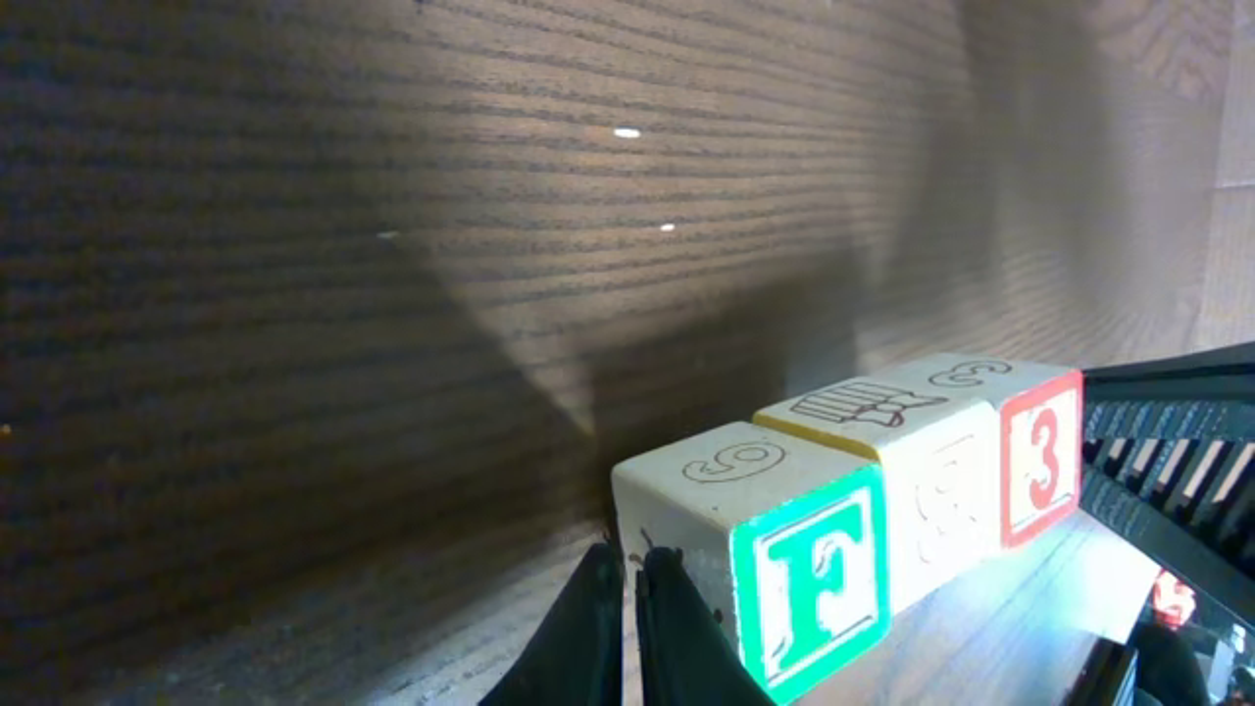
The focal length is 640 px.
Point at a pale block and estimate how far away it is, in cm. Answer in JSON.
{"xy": [926, 432], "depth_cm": 10.2}
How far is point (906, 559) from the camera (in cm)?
10.1
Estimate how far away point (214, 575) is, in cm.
7.1
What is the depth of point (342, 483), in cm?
8.0
